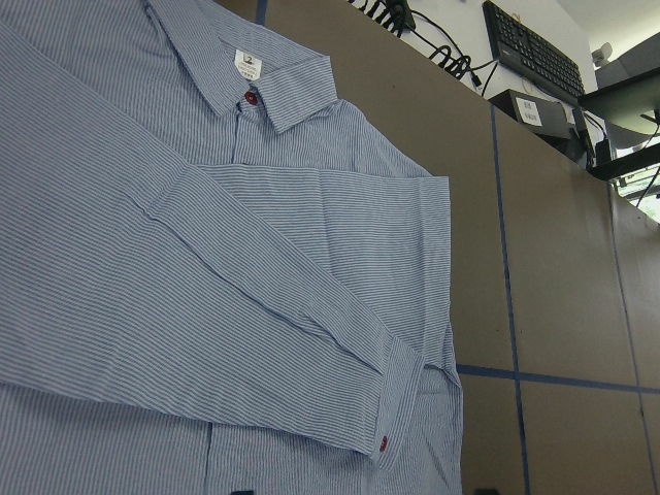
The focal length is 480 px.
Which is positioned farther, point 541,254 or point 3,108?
point 541,254

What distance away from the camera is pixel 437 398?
48.9 cm

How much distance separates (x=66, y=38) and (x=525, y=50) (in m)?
1.05

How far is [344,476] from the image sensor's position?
0.39 meters

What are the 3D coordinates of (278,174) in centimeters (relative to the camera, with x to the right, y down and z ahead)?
(-4.6, -6.7, 42.3)

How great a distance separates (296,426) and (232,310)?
0.10m

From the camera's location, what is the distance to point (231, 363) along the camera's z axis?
0.35 metres

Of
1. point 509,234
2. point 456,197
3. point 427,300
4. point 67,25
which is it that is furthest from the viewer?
point 509,234

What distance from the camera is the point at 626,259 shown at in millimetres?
961

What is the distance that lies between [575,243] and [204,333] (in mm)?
698

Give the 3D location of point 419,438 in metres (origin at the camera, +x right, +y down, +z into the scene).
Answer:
(0.085, 0.180, 0.458)

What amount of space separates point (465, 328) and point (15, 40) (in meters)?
0.49

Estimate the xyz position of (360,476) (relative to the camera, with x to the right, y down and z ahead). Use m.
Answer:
(0.025, 0.190, 0.402)

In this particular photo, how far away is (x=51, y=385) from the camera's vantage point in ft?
0.87

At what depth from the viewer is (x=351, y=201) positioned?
47.4cm

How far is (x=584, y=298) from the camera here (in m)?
0.78

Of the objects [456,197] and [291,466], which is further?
[456,197]

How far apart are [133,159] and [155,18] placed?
0.400 feet

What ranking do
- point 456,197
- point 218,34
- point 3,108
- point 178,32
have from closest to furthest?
point 3,108 < point 178,32 < point 218,34 < point 456,197

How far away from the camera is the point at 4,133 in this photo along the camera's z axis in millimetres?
292

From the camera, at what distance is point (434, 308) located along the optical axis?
0.51 meters

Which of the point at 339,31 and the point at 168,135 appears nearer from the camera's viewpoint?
the point at 168,135

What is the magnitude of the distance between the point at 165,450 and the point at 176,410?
0.03m
